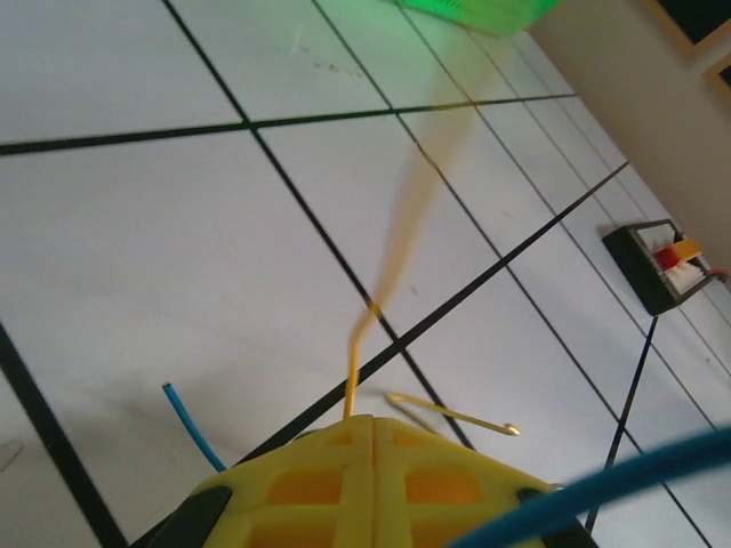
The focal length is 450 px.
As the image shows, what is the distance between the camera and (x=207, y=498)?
0.062 meters

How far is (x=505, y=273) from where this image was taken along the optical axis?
0.231 metres

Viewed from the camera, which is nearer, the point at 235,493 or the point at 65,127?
the point at 235,493

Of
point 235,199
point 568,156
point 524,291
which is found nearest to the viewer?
point 235,199

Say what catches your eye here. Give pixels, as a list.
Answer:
- yellow strand (386, 274)

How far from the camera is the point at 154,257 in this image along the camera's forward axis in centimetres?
12.4

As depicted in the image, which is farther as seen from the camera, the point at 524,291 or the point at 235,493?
the point at 524,291

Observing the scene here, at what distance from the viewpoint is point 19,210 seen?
109 millimetres

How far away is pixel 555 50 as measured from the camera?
0.584 meters

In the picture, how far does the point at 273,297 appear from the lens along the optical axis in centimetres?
14.1

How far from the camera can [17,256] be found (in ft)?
0.341

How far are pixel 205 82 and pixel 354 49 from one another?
0.377ft

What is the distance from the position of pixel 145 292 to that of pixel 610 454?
0.685 feet

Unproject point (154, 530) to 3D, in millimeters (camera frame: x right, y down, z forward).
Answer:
(-44, 53, 94)

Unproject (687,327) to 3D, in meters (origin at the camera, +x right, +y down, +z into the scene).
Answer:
(0.259, 0.040, 0.357)

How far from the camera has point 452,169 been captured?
252 millimetres

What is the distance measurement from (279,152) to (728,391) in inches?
14.90

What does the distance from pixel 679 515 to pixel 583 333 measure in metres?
0.094
